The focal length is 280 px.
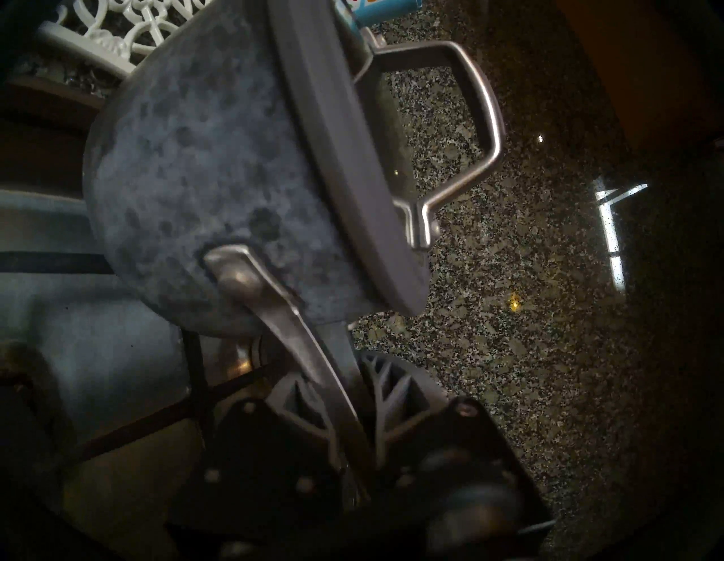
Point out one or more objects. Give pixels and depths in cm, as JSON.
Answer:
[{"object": "pot lid", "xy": [345, 157], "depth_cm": 5.4}, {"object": "dark-grey mottled pot", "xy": [196, 177], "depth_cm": 6.3}]

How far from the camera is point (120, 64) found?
0.120 m

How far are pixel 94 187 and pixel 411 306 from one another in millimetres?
106

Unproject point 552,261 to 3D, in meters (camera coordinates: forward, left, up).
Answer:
(0.338, -0.257, 0.022)

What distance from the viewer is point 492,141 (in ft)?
0.309

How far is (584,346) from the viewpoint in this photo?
0.323 m

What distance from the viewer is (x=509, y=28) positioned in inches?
13.46

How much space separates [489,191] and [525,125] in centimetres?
10.9

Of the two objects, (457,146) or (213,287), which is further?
(457,146)

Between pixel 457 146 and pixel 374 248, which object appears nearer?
pixel 374 248

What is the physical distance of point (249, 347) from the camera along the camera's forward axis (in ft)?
0.621

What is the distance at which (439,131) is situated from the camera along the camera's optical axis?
0.383m

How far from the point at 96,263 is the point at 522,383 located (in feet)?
1.461

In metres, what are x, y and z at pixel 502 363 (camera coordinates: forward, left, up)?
(0.358, -0.198, -0.116)

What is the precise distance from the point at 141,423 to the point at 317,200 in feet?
0.438

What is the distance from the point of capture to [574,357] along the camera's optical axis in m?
0.327

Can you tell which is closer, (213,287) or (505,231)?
(213,287)

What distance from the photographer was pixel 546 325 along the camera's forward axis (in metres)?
0.340
